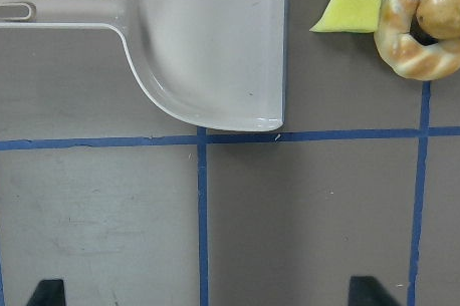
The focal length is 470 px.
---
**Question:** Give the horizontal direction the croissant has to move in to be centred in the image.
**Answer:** left

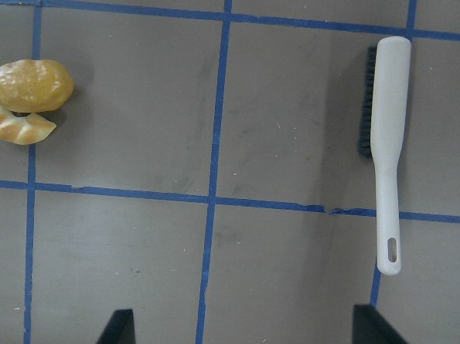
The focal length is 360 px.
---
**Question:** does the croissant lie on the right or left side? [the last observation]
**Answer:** left

